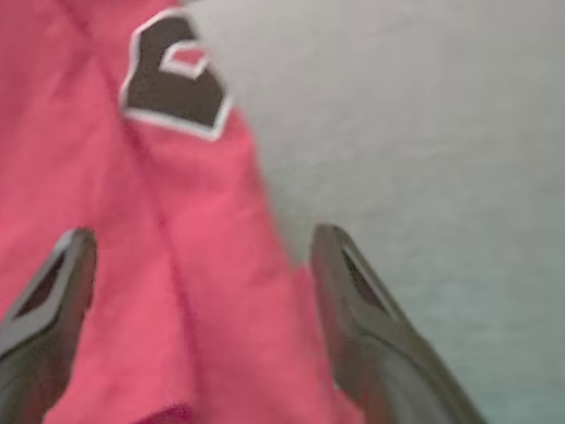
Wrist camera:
Am I right that point column 51, row 133 is closer to the camera than point column 526, row 138, or not?
Yes

Estimate the camera's range to point column 396, row 193.
8.2 inches, roughly.

What's the range from the camera to point column 411, row 192?
8.1 inches from the camera.

Point column 526, row 138 and point column 4, row 397: distance?
About 7.8 inches, straight-line.

Which is more close to camera, point column 362, row 139 or point column 4, row 397?
Point column 4, row 397, I think.

How far is point column 362, row 139 away from point column 128, row 72?
approx 4.0 inches

